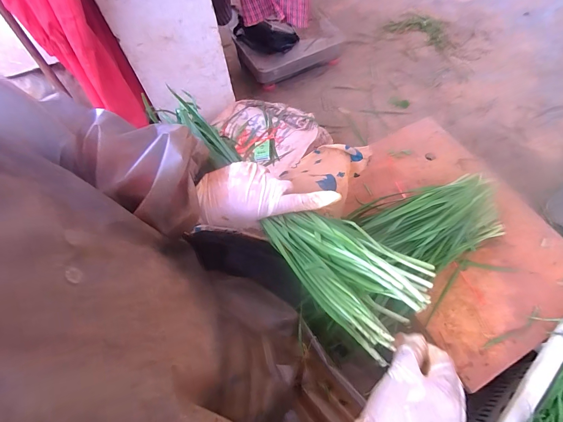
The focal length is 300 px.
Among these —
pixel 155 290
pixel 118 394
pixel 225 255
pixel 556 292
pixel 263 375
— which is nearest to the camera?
pixel 118 394

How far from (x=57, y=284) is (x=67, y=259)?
19 mm

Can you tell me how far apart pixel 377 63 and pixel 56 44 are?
50.16 inches

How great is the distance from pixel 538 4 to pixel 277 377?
91.15 inches

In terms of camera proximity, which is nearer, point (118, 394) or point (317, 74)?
point (118, 394)

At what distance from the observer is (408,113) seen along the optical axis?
129.0cm

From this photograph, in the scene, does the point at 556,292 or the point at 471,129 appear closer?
the point at 556,292

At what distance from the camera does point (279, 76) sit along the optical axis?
133.4 cm

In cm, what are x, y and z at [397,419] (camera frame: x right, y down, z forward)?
(10.0, 18.0, 26.2)

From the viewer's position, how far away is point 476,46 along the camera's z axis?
4.852 feet

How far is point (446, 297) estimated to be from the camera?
590 mm

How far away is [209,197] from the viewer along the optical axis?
0.349 metres

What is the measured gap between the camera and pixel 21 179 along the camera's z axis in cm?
20.4

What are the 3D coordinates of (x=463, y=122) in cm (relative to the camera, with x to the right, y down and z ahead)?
(75.8, -37.1, 126.5)

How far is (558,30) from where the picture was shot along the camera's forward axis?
152.9cm

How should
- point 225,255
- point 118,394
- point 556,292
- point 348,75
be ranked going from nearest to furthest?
point 118,394 < point 225,255 < point 556,292 < point 348,75

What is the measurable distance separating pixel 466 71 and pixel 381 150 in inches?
39.28

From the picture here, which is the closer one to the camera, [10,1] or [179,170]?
[179,170]

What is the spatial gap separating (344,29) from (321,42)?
0.920 ft

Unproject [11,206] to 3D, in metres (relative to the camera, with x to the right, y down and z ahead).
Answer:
(-0.167, -0.003, 0.188)

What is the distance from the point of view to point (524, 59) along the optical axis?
1.409 meters

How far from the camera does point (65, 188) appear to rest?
0.240 meters

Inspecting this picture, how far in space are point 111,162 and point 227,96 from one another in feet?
2.647
